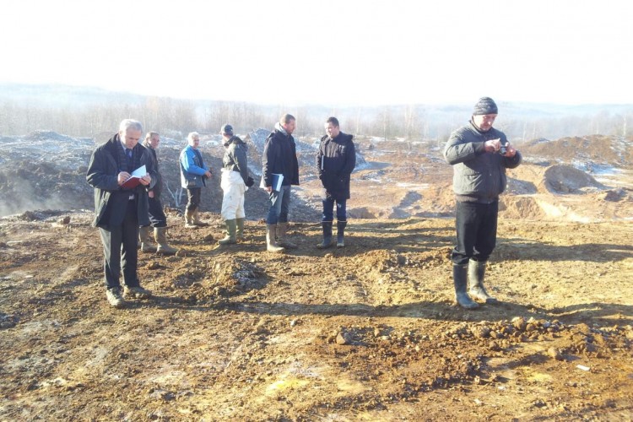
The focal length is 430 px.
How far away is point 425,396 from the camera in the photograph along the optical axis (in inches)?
112

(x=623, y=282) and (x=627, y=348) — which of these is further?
(x=623, y=282)

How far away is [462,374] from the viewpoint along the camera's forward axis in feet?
10.1

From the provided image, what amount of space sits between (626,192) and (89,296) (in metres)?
18.1

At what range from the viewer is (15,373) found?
3.38 meters

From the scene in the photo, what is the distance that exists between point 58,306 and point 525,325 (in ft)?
15.5

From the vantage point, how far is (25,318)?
14.4ft

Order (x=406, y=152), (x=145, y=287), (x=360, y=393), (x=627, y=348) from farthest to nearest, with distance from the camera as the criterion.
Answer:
(x=406, y=152)
(x=145, y=287)
(x=627, y=348)
(x=360, y=393)

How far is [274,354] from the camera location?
11.7 ft

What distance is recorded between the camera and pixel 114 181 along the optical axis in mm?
4355

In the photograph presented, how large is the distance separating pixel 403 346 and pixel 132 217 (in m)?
3.08

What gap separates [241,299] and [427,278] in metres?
2.36

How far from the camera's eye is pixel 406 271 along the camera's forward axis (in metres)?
5.82

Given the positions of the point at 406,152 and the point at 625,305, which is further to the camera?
the point at 406,152

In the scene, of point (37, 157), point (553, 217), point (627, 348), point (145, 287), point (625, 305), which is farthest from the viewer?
point (37, 157)

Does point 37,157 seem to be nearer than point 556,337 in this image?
No

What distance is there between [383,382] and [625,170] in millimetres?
37308

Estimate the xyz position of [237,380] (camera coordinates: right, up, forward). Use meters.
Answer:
(-0.58, -1.24, 3.18)

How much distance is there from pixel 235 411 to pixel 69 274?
4146 millimetres

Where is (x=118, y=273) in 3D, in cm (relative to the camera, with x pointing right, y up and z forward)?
(-216, -68, 472)

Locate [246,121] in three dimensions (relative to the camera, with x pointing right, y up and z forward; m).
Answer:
(-9.81, 12.55, 60.94)

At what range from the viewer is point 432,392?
2896mm

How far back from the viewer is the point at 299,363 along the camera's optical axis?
3.37 meters
